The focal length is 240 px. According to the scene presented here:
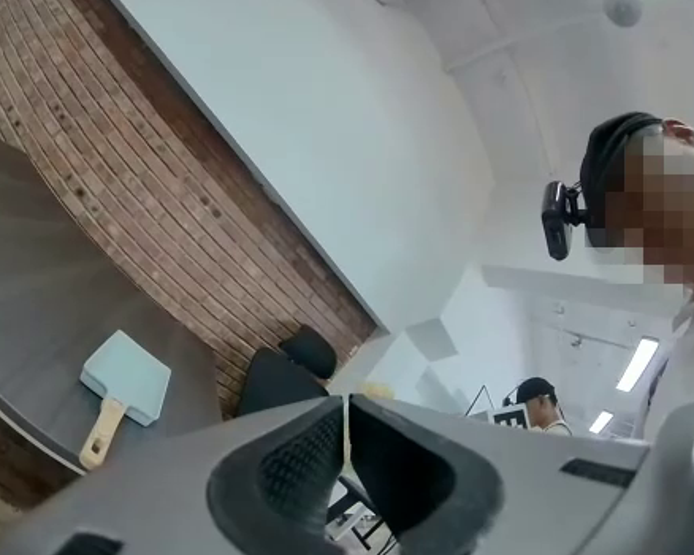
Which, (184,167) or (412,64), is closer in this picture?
(184,167)

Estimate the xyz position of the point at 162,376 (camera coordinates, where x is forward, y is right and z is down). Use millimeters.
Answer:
(451, -432, 232)

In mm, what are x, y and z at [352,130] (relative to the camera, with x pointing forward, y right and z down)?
(1033, 29, -695)

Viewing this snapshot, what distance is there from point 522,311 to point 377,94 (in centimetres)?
242.7

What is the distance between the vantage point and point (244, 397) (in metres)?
0.844

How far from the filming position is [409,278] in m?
1.359

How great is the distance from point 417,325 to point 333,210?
779 mm

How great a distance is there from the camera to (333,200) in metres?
1.039

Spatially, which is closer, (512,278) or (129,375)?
(129,375)

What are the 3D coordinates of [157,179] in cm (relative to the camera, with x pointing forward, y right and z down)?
(75.4, -74.1, -38.8)

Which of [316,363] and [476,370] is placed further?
[476,370]

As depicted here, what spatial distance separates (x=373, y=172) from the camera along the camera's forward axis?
1.126m

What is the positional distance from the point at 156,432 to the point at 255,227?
0.850m

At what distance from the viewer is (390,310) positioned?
132.0 centimetres

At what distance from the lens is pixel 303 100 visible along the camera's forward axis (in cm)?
88.8

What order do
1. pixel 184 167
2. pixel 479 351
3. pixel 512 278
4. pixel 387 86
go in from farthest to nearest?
pixel 479 351, pixel 512 278, pixel 387 86, pixel 184 167

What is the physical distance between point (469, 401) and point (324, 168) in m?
2.129

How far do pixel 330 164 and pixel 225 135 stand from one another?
1.484ft

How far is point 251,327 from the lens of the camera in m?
1.051

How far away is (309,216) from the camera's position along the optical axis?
99.3 cm

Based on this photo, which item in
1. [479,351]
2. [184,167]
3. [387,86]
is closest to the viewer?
[184,167]

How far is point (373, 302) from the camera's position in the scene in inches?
49.18

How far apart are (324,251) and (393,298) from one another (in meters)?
0.505
